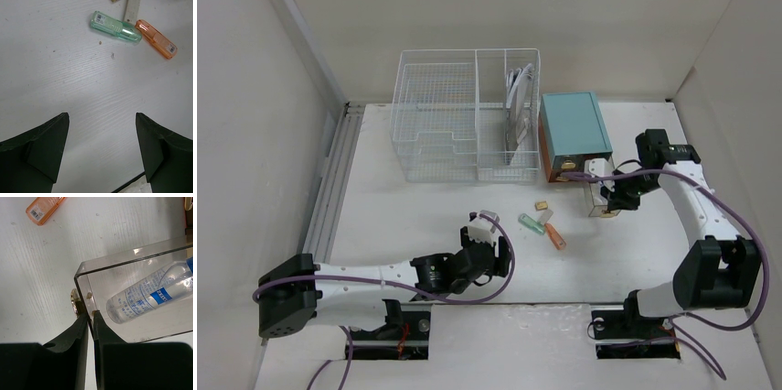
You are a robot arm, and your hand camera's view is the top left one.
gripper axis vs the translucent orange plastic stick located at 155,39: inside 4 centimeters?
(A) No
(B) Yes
A
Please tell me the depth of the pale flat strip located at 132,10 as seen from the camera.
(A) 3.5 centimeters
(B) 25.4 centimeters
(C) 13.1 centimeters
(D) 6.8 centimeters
B
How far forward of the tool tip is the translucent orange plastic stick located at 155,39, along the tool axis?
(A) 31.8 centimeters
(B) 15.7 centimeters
B
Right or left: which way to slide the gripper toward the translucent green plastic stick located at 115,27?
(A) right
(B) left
A
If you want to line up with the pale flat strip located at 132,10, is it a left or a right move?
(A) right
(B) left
A
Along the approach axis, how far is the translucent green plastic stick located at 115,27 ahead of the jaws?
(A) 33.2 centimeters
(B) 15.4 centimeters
B
